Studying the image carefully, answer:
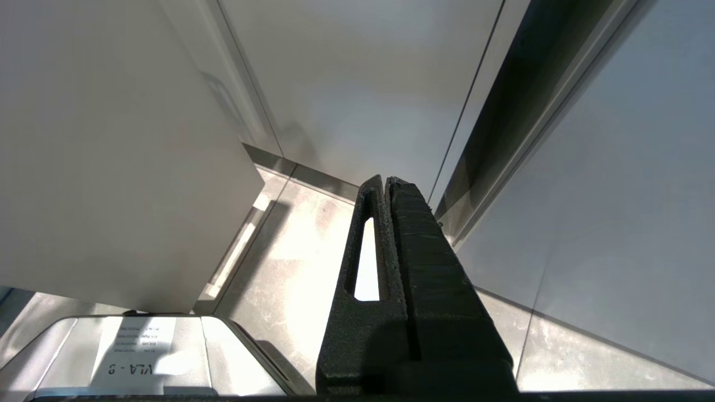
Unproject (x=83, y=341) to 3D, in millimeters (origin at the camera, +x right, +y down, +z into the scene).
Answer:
(-382, 192, 495)

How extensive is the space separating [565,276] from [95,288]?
0.611 meters

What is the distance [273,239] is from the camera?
0.814 meters

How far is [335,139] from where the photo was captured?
603 mm

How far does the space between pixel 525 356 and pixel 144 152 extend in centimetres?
74.4

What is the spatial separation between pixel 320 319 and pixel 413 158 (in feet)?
1.301

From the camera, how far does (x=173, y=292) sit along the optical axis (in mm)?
592

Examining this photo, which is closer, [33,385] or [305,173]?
[33,385]

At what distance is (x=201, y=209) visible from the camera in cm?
57.6

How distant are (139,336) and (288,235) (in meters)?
0.369

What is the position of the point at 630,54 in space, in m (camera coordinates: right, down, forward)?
(0.162, -0.088, 0.209)

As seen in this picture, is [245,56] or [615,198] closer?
[615,198]

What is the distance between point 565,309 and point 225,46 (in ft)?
2.241

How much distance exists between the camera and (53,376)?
476 millimetres

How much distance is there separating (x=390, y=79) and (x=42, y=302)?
87.4 centimetres

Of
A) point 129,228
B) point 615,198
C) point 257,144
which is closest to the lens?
point 615,198

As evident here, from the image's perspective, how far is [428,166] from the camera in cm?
53.9

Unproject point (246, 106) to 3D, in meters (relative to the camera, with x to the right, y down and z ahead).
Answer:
(-0.197, -0.171, 0.633)

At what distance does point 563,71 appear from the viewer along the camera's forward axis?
0.265 metres

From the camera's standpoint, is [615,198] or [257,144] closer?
[615,198]

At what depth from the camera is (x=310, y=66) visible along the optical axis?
453mm

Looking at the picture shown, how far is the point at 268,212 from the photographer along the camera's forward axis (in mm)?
845

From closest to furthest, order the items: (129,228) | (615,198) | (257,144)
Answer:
(615,198)
(129,228)
(257,144)
